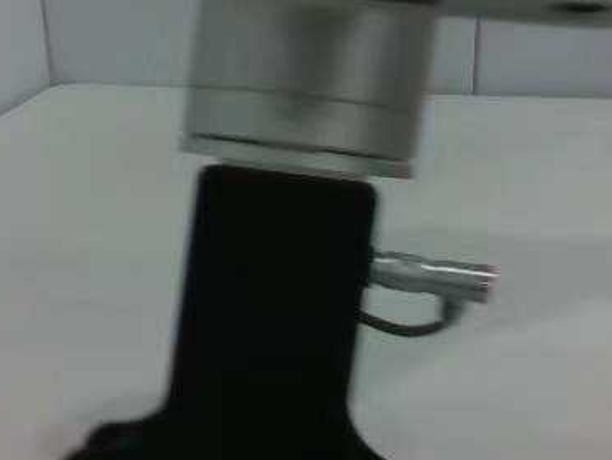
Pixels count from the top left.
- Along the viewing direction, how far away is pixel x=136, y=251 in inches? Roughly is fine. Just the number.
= 23
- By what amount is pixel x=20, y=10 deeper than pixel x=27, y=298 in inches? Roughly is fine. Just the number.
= 13
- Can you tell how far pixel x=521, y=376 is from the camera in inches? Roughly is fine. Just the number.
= 18
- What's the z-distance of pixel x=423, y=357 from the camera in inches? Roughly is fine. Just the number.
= 19
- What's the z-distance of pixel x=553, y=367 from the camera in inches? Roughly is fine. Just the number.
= 18
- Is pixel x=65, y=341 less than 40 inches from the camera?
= yes
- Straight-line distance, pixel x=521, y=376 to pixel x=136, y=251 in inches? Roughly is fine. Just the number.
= 9
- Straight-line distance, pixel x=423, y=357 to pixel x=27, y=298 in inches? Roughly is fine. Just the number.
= 8
